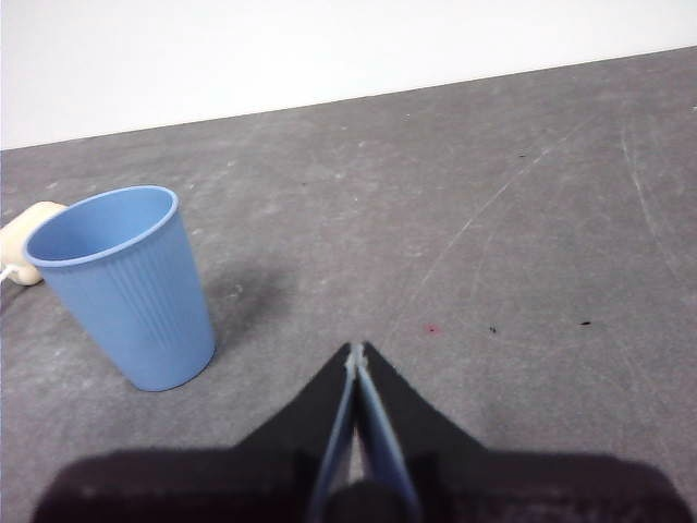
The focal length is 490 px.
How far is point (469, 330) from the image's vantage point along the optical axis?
0.967ft

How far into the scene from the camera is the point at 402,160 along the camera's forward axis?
1.697 ft

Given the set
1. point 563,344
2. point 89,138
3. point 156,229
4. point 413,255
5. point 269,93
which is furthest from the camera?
point 89,138

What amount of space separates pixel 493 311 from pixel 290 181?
298 mm

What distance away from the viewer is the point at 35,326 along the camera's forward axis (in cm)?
38.3

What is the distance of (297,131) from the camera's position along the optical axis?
657mm

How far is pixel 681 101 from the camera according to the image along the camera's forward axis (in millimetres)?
505

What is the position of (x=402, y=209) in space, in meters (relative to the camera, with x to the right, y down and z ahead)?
(0.040, -0.044, 0.430)

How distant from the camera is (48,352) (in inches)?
13.89

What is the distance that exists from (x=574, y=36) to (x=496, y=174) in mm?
340

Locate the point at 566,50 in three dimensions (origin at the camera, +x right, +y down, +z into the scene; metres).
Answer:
(0.282, -0.282, 0.664)

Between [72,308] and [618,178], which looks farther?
[618,178]

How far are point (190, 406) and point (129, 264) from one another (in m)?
0.093

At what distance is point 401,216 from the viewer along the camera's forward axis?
0.422 m

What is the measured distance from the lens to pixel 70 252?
0.290 metres

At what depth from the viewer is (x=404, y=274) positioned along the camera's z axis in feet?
1.156

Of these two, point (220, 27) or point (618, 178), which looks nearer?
point (618, 178)

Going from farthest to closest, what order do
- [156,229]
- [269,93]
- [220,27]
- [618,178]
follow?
1. [269,93]
2. [220,27]
3. [618,178]
4. [156,229]

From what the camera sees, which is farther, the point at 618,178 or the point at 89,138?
the point at 89,138

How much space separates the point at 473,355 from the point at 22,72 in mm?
822

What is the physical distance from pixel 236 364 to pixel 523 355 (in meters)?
0.172

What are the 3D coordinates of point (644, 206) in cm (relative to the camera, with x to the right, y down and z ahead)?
(21.2, -4.0, 36.4)

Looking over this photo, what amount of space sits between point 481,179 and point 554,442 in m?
0.273
